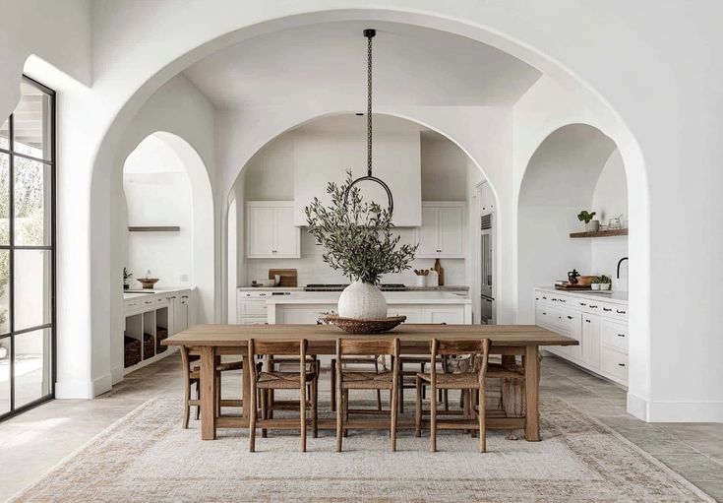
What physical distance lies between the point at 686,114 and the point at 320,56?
3.60m

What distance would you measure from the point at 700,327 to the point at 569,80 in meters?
2.23

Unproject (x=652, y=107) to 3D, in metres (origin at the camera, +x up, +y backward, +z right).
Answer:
(1.14, -4.79, 2.31)

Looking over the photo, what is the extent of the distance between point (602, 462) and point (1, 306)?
4404mm

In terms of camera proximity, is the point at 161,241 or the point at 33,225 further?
the point at 161,241

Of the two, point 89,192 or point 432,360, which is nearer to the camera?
point 432,360

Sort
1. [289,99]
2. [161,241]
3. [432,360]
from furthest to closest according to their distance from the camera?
[161,241] → [289,99] → [432,360]

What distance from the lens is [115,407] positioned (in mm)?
5070

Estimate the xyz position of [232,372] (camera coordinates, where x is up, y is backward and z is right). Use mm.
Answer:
(-1350, -6727, -1438)

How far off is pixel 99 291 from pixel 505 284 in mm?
5132

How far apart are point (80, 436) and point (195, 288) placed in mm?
4149

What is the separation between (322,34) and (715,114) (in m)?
3.50

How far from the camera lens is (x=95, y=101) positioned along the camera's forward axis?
5.20m

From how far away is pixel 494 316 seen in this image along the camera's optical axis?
8.91 m

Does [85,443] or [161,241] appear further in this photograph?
[161,241]

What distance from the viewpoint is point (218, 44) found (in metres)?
5.06

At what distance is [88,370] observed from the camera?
5305 millimetres

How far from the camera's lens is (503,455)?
3.87 meters

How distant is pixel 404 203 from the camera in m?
10.2

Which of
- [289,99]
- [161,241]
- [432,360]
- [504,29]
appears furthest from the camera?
[161,241]

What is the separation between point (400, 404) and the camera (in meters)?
4.97

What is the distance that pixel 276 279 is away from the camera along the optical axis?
10.7m

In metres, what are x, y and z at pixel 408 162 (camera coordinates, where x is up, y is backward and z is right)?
(1.50, -10.20, 0.80)
